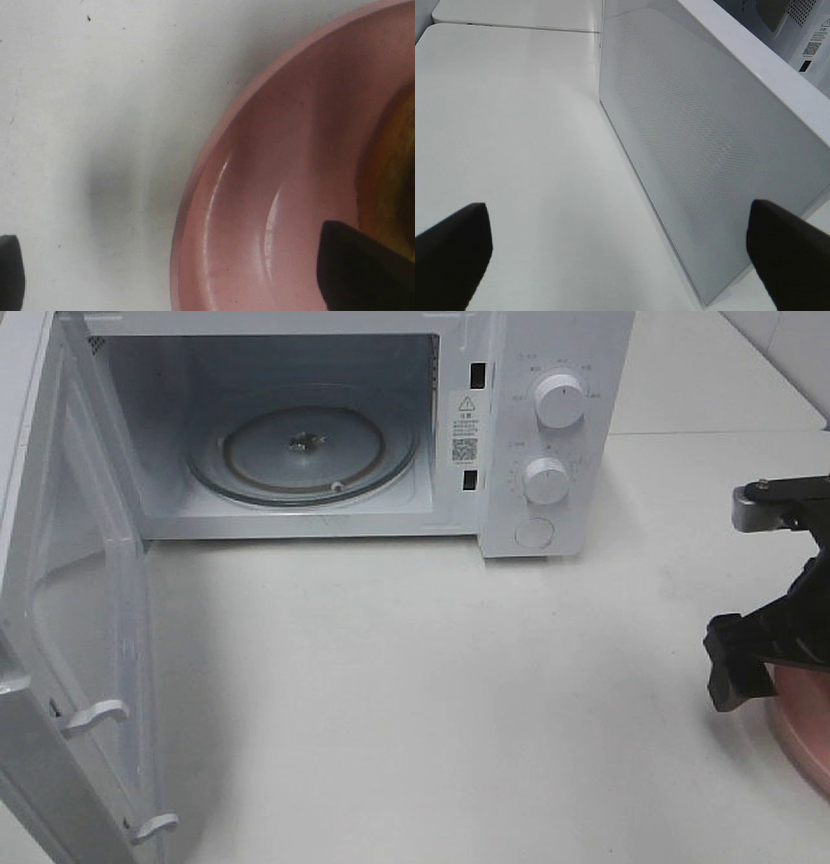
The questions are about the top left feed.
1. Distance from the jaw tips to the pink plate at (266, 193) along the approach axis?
55mm
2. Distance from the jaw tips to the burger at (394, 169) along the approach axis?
57mm
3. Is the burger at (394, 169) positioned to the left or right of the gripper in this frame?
right
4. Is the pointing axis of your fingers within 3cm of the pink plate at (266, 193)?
no
